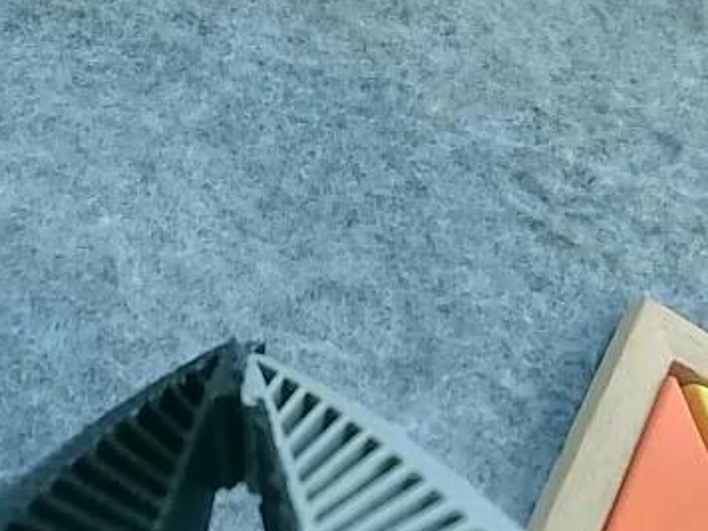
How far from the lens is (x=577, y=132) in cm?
20.8

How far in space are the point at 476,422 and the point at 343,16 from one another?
0.094 m

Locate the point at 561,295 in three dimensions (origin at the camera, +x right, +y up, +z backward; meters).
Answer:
(0.043, -0.006, -0.191)

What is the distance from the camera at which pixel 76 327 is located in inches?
6.42

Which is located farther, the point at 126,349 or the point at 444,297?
the point at 444,297

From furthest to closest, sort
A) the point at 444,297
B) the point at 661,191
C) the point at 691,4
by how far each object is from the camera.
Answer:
the point at 691,4 → the point at 661,191 → the point at 444,297

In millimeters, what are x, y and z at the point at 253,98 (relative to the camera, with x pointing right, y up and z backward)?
(-21, 36, -190)

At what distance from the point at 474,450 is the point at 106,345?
72 mm

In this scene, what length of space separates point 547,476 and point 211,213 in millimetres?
83

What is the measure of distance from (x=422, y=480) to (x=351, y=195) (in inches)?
3.82

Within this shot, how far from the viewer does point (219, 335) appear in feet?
0.556

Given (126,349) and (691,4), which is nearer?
(126,349)

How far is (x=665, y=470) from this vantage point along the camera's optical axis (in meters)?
0.172

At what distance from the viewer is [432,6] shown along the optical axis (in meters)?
0.211

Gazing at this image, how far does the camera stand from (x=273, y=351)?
0.171 metres

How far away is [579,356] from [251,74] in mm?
91

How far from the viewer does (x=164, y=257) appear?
0.172 meters

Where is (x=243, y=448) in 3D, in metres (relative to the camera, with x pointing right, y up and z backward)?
(-0.015, -0.025, -0.123)

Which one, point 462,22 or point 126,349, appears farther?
point 462,22

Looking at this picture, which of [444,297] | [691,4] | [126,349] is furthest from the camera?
[691,4]

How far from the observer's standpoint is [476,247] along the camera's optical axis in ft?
0.625

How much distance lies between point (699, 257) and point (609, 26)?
0.061m

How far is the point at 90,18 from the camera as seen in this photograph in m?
0.187
